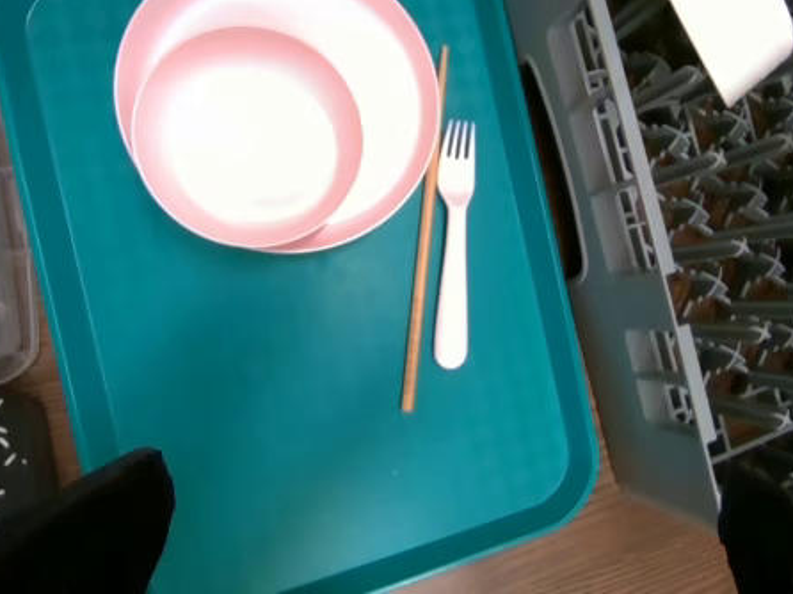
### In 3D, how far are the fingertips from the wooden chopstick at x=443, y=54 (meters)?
Approximately 0.341 m.

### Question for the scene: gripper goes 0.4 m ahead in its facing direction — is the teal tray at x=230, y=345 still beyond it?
No.

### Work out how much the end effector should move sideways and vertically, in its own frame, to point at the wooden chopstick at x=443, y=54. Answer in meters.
Left: 0.003 m; up: 0.035 m.

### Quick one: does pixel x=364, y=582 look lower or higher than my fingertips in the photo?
Lower.

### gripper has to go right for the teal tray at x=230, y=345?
No.

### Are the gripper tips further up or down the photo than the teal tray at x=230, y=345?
Down.

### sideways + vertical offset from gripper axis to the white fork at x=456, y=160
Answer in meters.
Right: 0.005 m; down: 0.027 m.

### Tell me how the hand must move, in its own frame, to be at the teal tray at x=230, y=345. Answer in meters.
Left: 0.130 m; down: 0.118 m; forward: 0.221 m.

